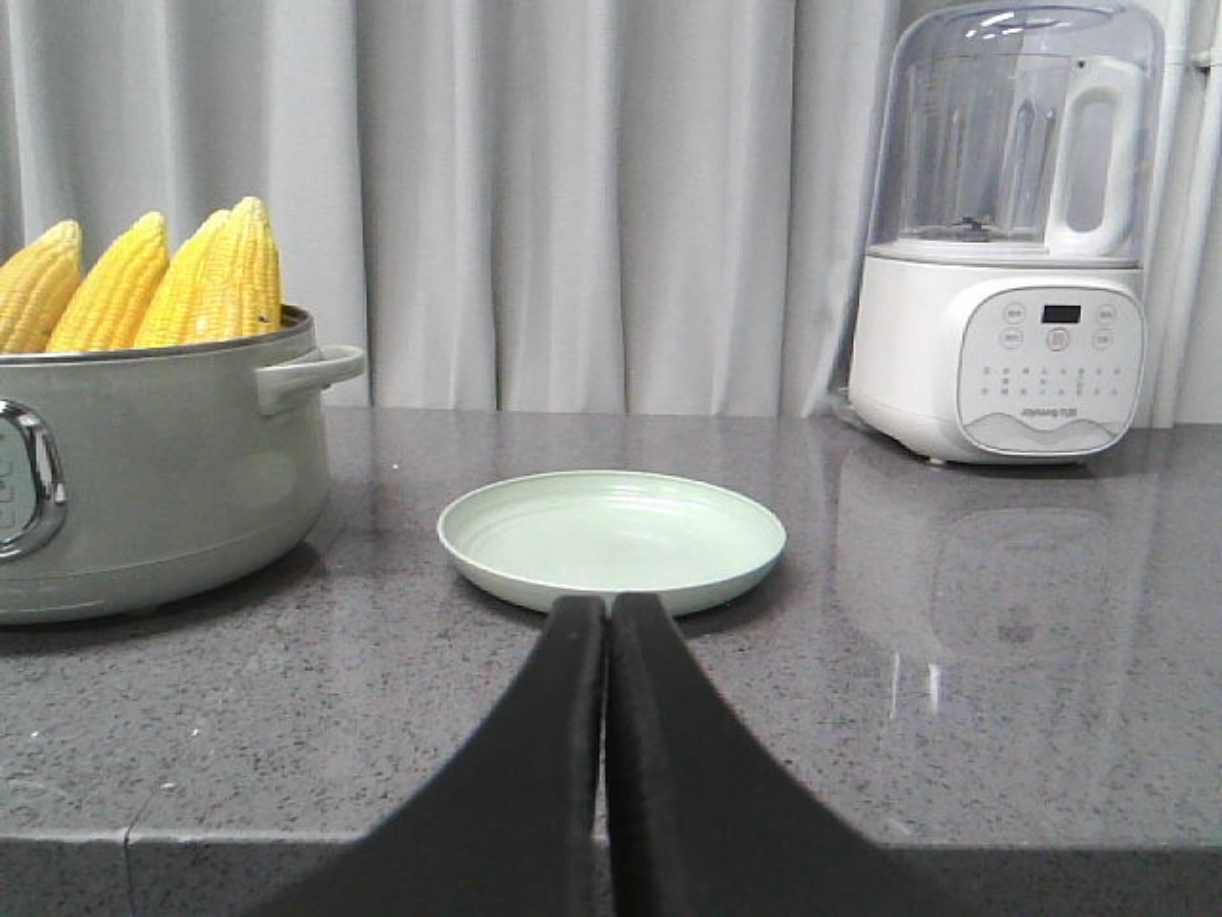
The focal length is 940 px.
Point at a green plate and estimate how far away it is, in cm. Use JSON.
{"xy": [611, 535], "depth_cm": 58.3}
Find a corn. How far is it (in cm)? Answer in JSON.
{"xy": [142, 279], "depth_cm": 58.6}
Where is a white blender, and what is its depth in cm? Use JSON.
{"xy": [1005, 239], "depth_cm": 79.7}
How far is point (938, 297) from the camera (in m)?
0.745
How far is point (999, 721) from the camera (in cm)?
40.8
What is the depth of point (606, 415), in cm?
94.7
